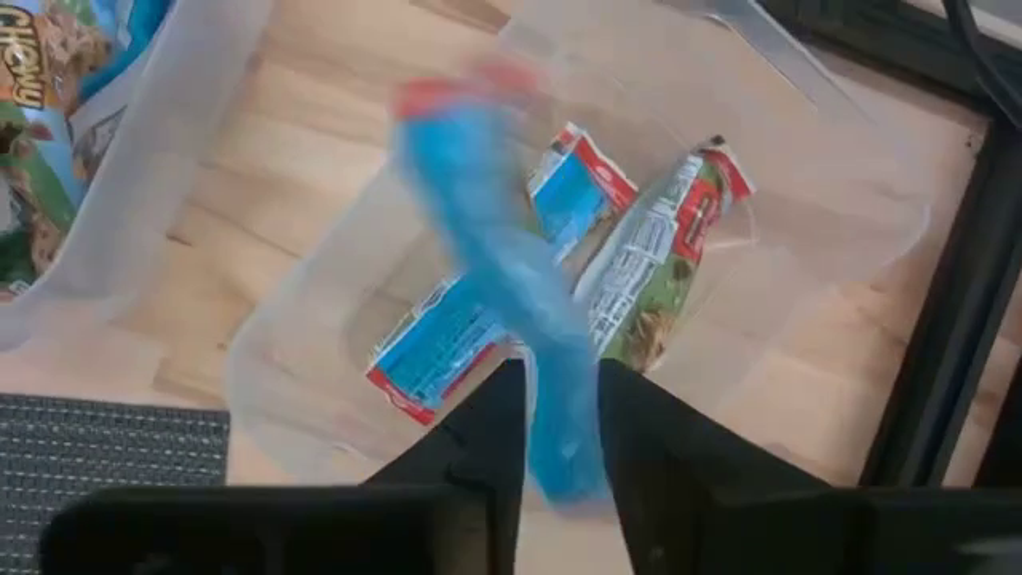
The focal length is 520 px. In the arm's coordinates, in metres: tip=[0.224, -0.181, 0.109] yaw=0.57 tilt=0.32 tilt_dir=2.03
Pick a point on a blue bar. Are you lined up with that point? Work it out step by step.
Blue bar: pixel (497, 262)
Where the gripper would land: (526, 322)
Error right in the image ~ -0.013 m
Error up in the image ~ 0.025 m
Image right, in the arm's axes = (cos(yaw), sin(yaw)) = (cos(0.57), sin(0.57)) = (0.842, 0.540)
Image up, in the arm's axes = (-sin(yaw), cos(yaw)) = (-0.540, 0.842)
Move = error right * image right + error up * image up = -0.013 * (0.842, 0.540) + 0.025 * (-0.540, 0.842) = (-0.024, 0.014) m
Goal = tip + move = (0.224, -0.181) + (-0.024, 0.014) = (0.200, -0.167) m
Length of the move = sqrt((-0.024)**2 + 0.014**2) = 0.028 m
Lined up (within 0.02 m)? 0.028 >= 0.02, so no
